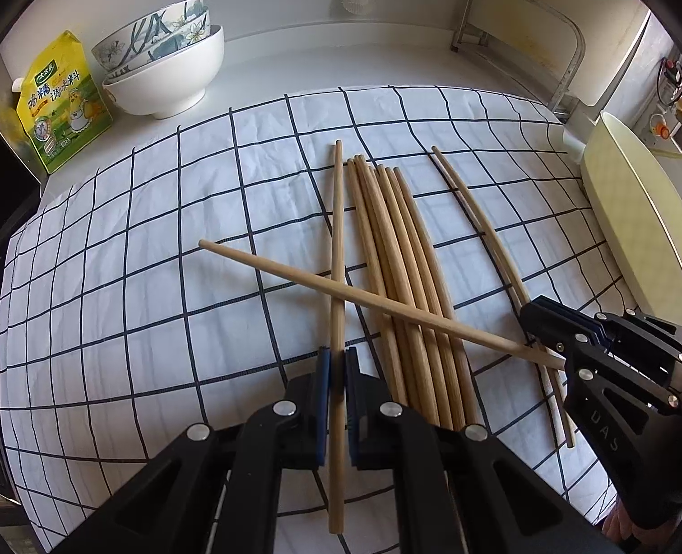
In this photo, of the surface at column 244, row 406 and the checked cloth at column 134, row 263, the one closer to the camera is the surface at column 244, row 406.
In this photo, of the surface at column 127, row 445 and the surface at column 405, row 164, the one closer to the camera is the surface at column 127, row 445.
In this photo, of the surface at column 260, row 119 and the surface at column 355, row 255, the one closer to the camera is the surface at column 355, row 255.
In this photo, of the surface at column 192, row 116 and the surface at column 512, row 194, the one closer to the camera is the surface at column 512, row 194.
The checked cloth at column 134, row 263 and the surface at column 512, row 194 are 11 inches apart.
Measured in 3D, the distance from the surface at column 260, row 119 to the surface at column 127, row 445 is 10 inches.
